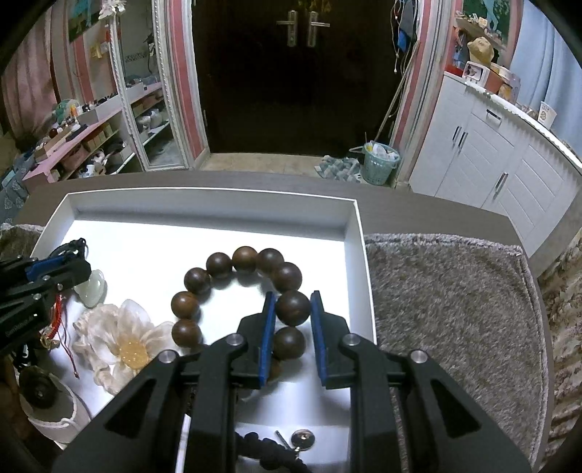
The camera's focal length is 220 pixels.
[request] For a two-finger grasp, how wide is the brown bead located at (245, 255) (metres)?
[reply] 0.017 m
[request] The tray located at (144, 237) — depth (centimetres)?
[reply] 17.8 cm
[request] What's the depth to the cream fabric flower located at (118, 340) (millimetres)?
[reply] 95 mm
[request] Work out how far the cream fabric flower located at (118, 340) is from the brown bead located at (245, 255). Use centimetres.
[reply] 10.5 cm
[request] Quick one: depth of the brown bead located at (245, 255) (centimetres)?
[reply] 14.9 cm
